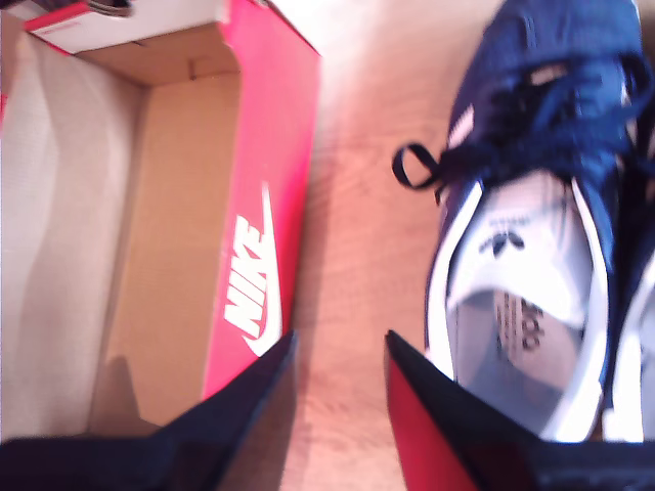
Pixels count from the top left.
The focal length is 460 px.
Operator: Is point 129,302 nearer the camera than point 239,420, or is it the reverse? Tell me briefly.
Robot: point 239,420
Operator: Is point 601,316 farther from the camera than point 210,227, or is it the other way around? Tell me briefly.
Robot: Farther: point 210,227
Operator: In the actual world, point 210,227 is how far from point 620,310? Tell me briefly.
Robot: Close to 30.6 cm.
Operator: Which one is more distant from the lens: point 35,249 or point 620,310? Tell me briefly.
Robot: I think point 35,249.
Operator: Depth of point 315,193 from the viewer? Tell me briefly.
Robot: About 34.8 cm from the camera.
